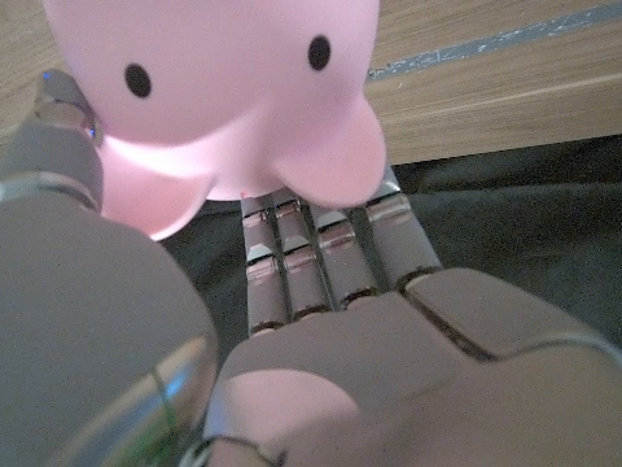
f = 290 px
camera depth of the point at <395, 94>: 29 cm.
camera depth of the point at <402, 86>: 28 cm.
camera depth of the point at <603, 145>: 44 cm.
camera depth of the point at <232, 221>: 57 cm.
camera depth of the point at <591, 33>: 24 cm.
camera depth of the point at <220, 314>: 56 cm.
